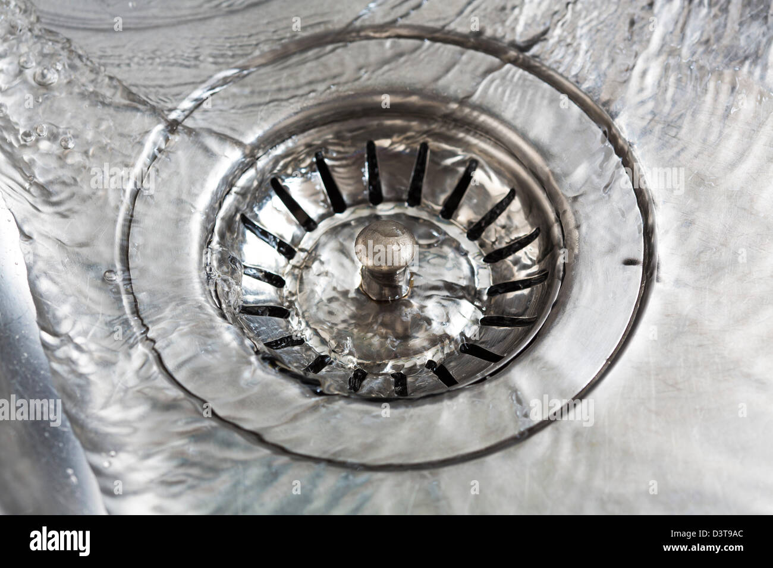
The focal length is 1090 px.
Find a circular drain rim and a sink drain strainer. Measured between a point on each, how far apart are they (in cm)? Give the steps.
Circular drain rim: at (460, 43), depth ≈ 24.3 cm
Sink drain strainer: at (412, 186), depth ≈ 24.7 cm
Gap across the image ≈ 3.3 cm
Depth gap = 24.7 − 24.3 = 0.4 cm
Total distance = √(gap across the image² + depth gap²) = √(3.3² + 0.4²) = 3.3 cm
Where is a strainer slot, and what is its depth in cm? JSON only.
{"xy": [329, 184], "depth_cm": 24.6}
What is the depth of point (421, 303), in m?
0.238
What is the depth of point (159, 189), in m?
0.225
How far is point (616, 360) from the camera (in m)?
0.210
